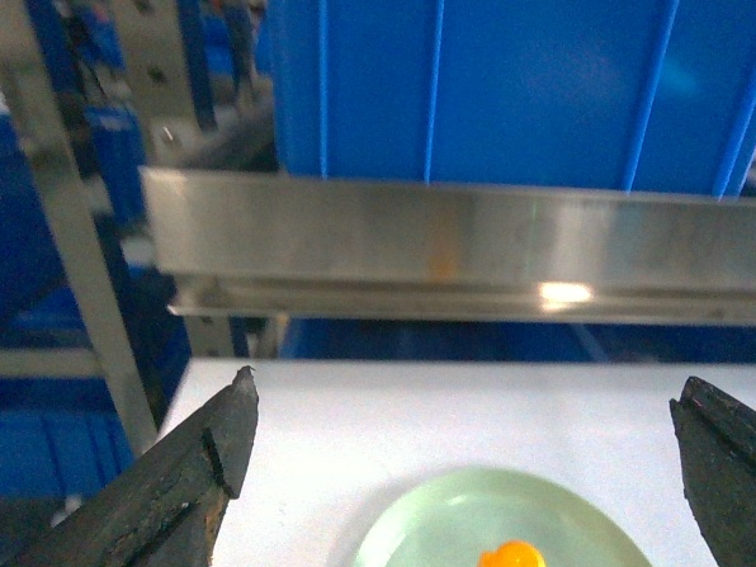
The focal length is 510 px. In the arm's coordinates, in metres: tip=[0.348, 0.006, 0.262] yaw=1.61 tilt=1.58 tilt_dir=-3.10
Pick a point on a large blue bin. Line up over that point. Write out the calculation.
Large blue bin: at (533, 75)
Going straight down, the gripper lands: below the image
Error right in the image ≈ 0.063 m
Error up in the image ≈ 0.261 m
Image right, in the arm's axes = (cos(yaw), sin(yaw)) = (cos(1.61), sin(1.61)) = (-0.039, 0.999)
Image up, in the arm's axes = (-sin(yaw), cos(yaw)) = (-0.999, -0.039)
Move = error right · image right + error up · image up = 0.063 · (-0.039, 0.999) + 0.261 · (-0.999, -0.039) = (-0.263, 0.053) m
New position = tip + move = (0.348, 0.006) + (-0.263, 0.053) = (0.085, 0.059) m
Distance to move = √((-0.263)² + 0.053²) = 0.268 m
Lined up before the move (within 0.02 m)? 0.268 ≥ 0.02, so no
